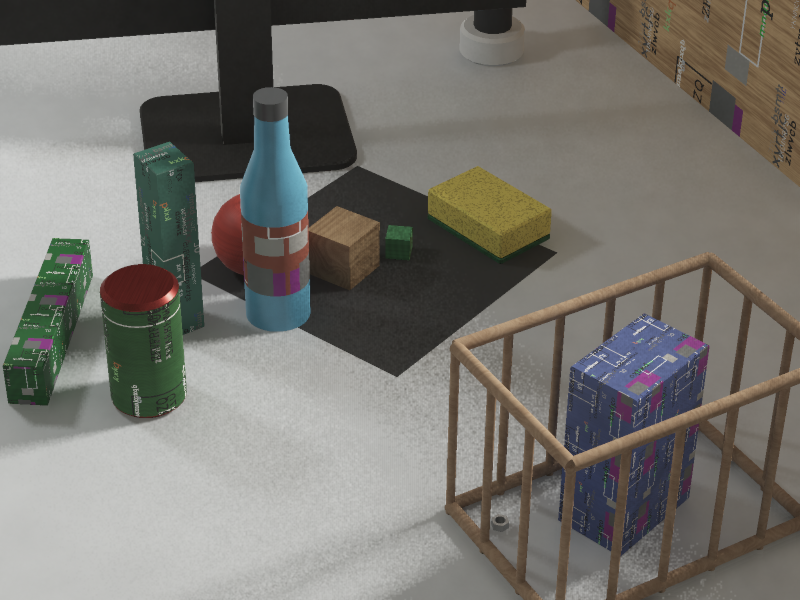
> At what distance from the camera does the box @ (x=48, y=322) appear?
164 cm
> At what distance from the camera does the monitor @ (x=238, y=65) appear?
190 cm
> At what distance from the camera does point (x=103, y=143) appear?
197 cm
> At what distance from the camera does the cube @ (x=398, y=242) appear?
179 cm
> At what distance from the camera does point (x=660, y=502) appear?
148 cm
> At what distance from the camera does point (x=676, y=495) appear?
138 cm
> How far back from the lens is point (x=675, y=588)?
144 cm
